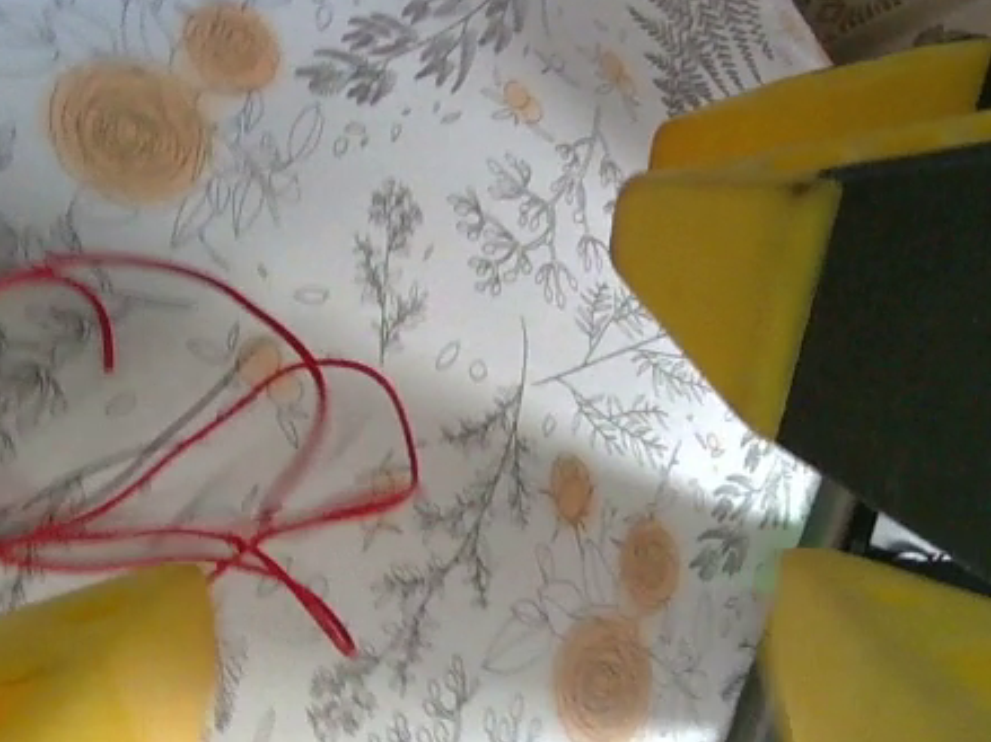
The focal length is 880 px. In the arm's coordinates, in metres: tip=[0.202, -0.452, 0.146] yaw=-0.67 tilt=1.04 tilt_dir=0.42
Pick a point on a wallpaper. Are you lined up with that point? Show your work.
Wallpaper: pixel (323, 19)
Spot straight below the gripper: (130, 637)
Error right in the image ≈ 0.029 m
Error up in the image ≈ 0.174 m
Image right, in the arm's axes = (cos(yaw), sin(yaw)) = (cos(-0.67), sin(-0.67)) = (0.784, -0.621)
Image up, in the arm's axes = (-sin(yaw), cos(yaw)) = (0.621, 0.784)
Move = error right * image right + error up * image up = 0.029 * (0.784, -0.621) + 0.174 * (0.621, 0.784) = (0.131, 0.118) m
Target = tip + move = (0.202, -0.452) + (0.131, 0.118) = (0.333, -0.334) m
Distance to move = sqrt(0.131^2 + 0.118^2) = 0.176 m
Lined up (within 0.02 m)? 0.176 >= 0.02, so no
